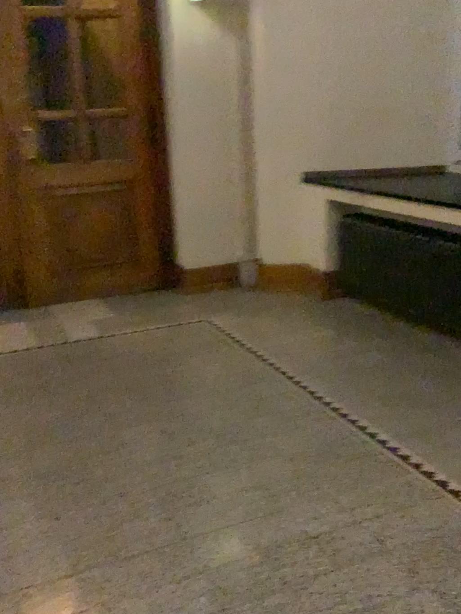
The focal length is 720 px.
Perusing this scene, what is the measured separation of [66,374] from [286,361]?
127 centimetres

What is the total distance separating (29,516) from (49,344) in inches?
80.5

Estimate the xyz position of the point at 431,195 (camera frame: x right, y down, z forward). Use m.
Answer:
(1.30, -0.72, 4.62)

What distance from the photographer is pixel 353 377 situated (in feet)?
12.9

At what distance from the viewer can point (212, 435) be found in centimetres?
334

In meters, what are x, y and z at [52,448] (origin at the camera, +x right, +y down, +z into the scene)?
(-0.80, 0.64, 3.27)

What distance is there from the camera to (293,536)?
2.54 m

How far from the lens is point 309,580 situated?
229 cm

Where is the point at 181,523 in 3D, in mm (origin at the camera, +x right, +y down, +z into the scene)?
(-181, 802, 2662)

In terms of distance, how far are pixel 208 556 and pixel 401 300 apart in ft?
9.35

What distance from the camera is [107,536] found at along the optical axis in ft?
8.52

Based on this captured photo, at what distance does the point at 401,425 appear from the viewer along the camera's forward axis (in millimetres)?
3339

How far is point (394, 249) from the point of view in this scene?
4818 millimetres

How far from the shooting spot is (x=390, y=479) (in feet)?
9.42

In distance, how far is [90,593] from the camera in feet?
7.51
